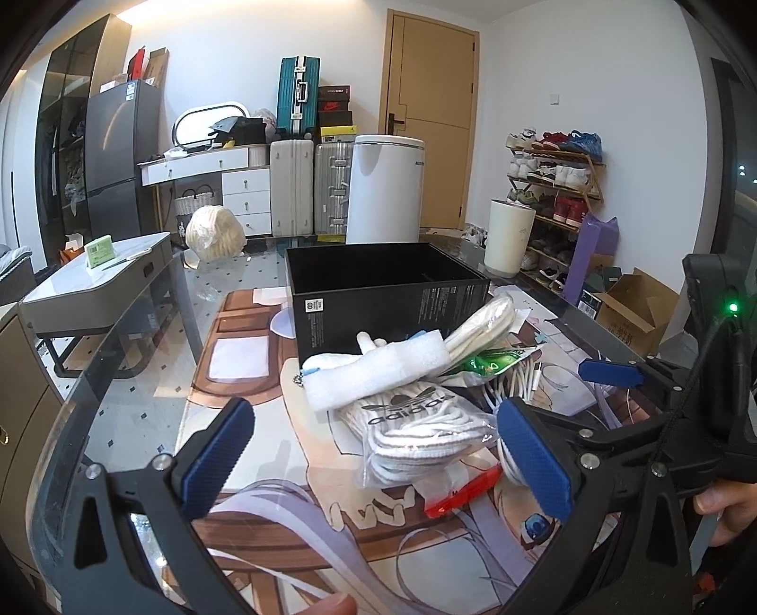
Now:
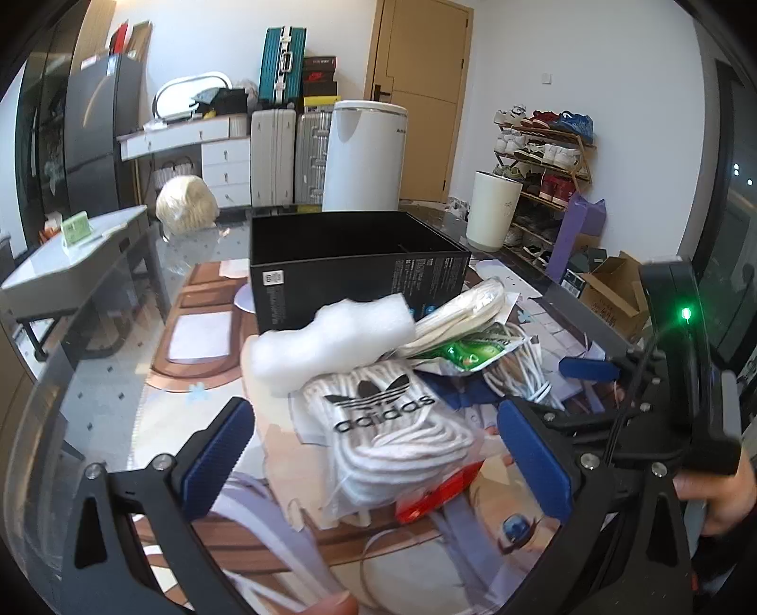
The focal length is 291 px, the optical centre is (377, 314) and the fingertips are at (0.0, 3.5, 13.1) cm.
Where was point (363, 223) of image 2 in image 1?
[391, 255]
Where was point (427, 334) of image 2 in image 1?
[451, 352]
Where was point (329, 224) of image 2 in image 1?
[360, 256]
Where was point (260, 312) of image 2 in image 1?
[301, 337]
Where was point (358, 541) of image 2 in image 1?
[394, 539]
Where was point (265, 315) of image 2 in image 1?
[306, 339]
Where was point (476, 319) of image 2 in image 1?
[491, 332]
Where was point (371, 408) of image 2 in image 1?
[401, 409]
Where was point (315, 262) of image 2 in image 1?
[351, 291]
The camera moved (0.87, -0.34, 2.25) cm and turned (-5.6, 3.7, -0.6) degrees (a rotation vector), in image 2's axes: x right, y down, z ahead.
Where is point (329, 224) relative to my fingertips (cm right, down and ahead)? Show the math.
In image 1: (360, 256)
Lens distortion: too large to triangulate
Depth ≈ 27.4 cm
Right of the camera ≈ -4.7 cm
Down from the camera ≈ -8.9 cm
From the fingertips = (right, down, depth) − fingertips = (-4.7, -8.9, 27.4) − (0.0, 3.5, 13.1) = (-4.7, -12.4, 14.3) cm
Would closing now pinch that exact spot? no
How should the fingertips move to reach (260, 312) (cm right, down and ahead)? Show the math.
In image 1: (301, 337)
Lens distortion: too large to triangulate
Depth ≈ 18.3 cm
Right of the camera ≈ -7.7 cm
Down from the camera ≈ -0.1 cm
From the fingertips = (right, down, depth) − fingertips = (-7.7, -0.1, 18.3) − (0.0, 3.5, 13.1) = (-7.7, -3.6, 5.2) cm
Would closing now pinch that exact spot? no
